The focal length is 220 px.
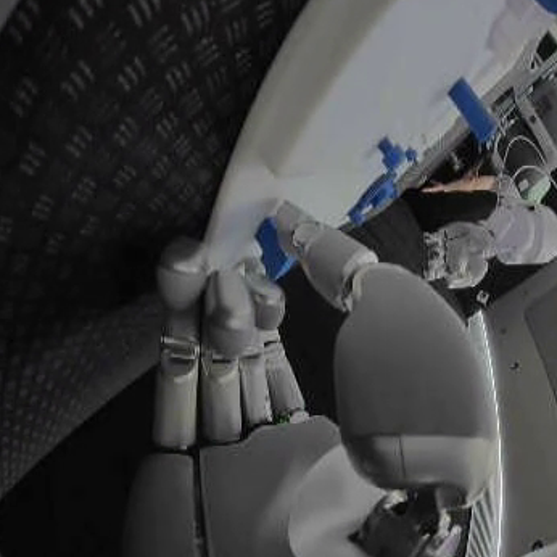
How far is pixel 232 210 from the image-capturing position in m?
0.094

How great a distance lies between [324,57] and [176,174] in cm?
5.4

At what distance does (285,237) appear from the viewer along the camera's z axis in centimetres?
11.2

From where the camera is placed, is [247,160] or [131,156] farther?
[247,160]

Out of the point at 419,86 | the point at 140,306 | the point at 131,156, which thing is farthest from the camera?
the point at 140,306

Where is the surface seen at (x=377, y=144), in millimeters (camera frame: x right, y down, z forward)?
(52, -60, 103)

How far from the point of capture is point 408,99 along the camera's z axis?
0.078m

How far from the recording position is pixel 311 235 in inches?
3.96

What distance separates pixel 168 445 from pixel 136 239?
6.5 centimetres

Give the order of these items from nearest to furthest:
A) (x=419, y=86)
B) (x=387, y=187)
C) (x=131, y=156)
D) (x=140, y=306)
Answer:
(x=131, y=156) < (x=419, y=86) < (x=140, y=306) < (x=387, y=187)

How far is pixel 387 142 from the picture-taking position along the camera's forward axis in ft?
0.331

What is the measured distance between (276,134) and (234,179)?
0.023 m

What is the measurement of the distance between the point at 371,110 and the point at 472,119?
9.4 centimetres

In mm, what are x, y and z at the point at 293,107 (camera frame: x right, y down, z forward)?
(3, -40, 57)

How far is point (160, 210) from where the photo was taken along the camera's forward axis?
0.242 ft

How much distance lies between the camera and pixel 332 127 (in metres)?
0.065

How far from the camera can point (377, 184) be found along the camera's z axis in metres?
0.235

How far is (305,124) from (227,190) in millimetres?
38

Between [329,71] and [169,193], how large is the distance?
6.0 centimetres

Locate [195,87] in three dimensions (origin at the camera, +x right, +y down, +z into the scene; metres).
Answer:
(-0.023, -0.041, 0.049)

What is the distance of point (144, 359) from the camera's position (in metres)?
0.157
